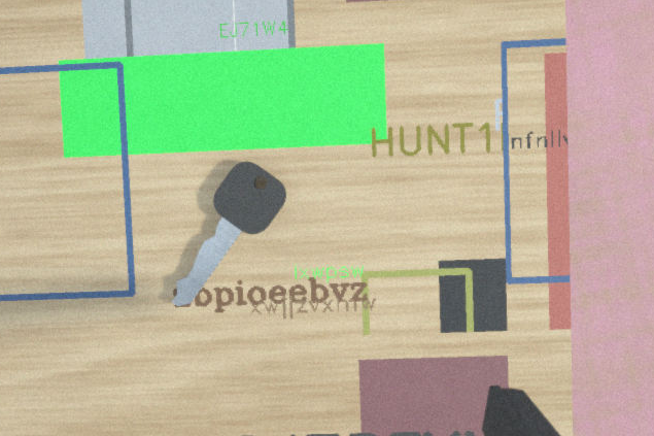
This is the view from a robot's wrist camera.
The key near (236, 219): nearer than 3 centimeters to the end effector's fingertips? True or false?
False
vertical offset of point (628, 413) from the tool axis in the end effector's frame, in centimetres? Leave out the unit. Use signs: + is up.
-4.1
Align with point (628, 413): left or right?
right
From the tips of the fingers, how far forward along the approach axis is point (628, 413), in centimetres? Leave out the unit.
4.0
